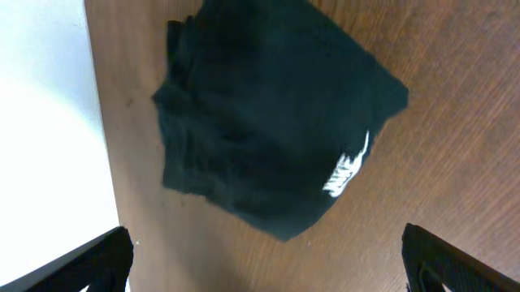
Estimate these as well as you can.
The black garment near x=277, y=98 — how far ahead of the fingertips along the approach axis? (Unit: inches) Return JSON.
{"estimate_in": 2.8}
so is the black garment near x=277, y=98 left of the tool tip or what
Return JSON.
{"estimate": false}
